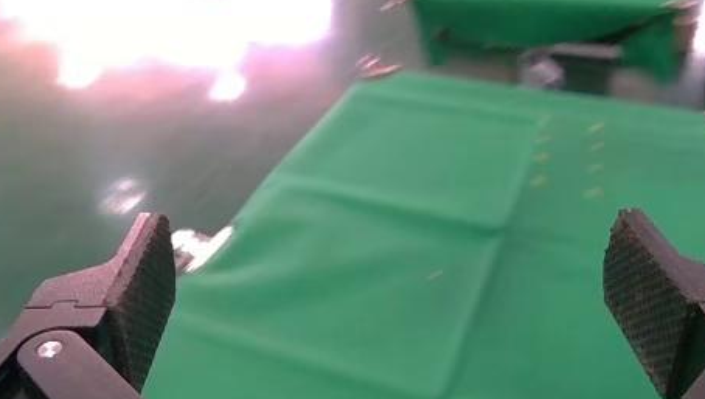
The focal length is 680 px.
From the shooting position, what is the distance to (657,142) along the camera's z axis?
0.94 metres

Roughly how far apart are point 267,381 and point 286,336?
2.20 inches

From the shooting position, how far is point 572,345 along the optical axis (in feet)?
2.18

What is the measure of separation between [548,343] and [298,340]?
0.25 metres

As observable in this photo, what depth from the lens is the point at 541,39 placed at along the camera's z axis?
1451 millimetres

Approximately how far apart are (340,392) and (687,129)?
0.65 metres

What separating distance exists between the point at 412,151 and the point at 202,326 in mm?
390

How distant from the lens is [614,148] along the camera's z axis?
92.9cm

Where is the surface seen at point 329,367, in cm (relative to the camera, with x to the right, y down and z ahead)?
(-2.2, 16.0, 64.6)

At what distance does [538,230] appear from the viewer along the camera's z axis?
2.627 ft

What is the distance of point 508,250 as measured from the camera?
0.77 metres

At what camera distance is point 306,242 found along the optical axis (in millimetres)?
784

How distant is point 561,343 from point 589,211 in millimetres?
218

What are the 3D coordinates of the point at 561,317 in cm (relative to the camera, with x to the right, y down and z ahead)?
(21.3, 12.1, 69.3)

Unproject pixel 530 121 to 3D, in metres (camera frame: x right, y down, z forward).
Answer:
(0.257, -0.113, 0.981)

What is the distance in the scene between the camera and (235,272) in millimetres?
748

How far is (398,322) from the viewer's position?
691mm

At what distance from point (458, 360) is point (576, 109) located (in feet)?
1.69
